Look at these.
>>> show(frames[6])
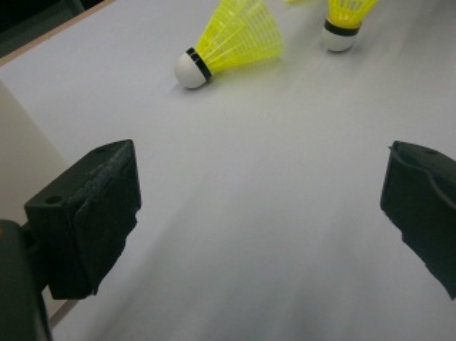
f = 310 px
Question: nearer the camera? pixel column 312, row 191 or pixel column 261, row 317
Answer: pixel column 261, row 317

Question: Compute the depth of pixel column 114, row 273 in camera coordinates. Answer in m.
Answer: 0.151

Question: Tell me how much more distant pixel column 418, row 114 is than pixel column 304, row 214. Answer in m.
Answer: 0.029

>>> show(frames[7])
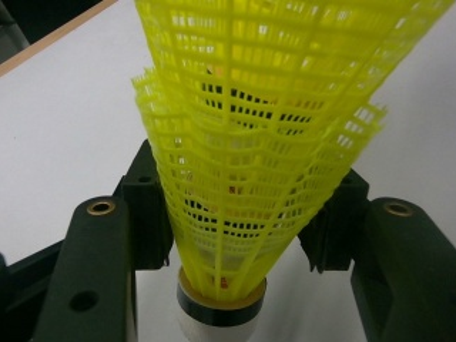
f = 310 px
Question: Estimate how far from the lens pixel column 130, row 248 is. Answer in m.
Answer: 0.066

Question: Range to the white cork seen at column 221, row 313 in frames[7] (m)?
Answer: 0.086

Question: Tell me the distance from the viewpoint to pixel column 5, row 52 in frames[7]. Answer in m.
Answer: 1.479

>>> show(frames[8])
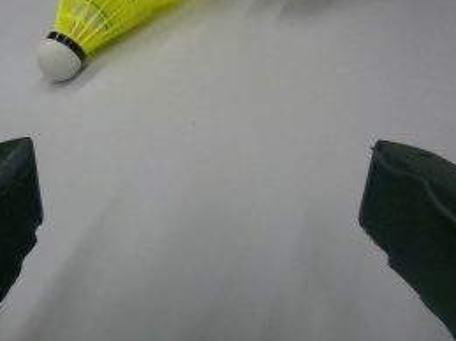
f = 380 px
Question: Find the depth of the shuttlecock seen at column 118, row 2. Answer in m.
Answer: 0.244

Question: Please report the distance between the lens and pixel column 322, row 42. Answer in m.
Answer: 0.225

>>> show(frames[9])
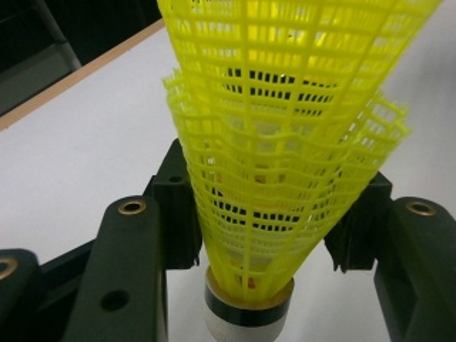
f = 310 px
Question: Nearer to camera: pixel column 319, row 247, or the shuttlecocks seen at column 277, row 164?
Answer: shuttlecocks seen at column 277, row 164

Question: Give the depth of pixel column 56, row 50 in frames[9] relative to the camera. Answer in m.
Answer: 1.631

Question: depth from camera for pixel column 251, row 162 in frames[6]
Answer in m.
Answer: 0.183

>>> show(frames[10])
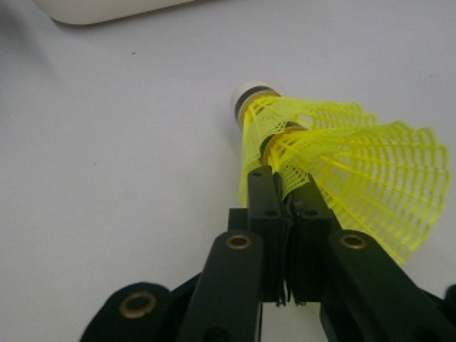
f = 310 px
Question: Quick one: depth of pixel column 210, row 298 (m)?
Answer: 0.054

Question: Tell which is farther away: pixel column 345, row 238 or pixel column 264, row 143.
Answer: pixel column 264, row 143

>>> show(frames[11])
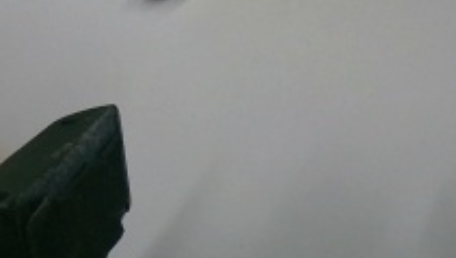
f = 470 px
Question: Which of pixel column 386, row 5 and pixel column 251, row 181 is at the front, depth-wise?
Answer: pixel column 251, row 181

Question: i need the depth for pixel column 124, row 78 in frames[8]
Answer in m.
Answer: 0.228

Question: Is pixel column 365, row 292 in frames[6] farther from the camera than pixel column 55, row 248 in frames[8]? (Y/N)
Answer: N.

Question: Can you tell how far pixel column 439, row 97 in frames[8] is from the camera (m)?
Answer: 0.185

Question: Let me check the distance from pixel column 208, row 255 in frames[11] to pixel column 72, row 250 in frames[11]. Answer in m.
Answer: 0.069

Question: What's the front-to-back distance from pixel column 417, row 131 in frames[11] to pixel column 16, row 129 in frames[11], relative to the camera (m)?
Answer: 0.065

